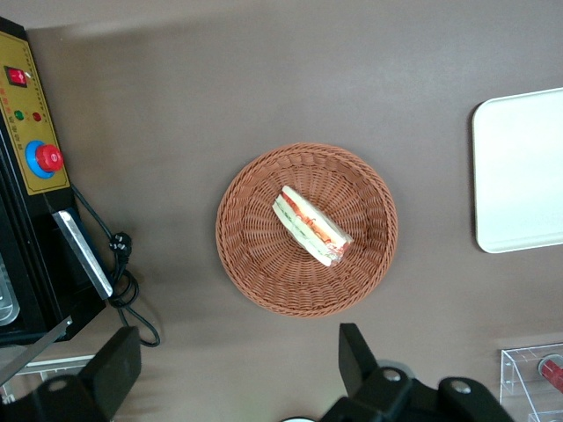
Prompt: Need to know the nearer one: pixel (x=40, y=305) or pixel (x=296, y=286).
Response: Pixel (x=40, y=305)

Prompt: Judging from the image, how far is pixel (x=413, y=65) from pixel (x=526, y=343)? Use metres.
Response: 0.559 m

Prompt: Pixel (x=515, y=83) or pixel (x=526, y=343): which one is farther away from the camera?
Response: Pixel (x=526, y=343)

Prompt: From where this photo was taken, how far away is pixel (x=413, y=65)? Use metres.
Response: 0.545 m

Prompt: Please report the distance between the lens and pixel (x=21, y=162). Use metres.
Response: 0.477 m

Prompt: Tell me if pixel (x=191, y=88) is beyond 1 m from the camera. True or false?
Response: False

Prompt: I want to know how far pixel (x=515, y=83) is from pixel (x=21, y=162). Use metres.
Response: 0.760 m

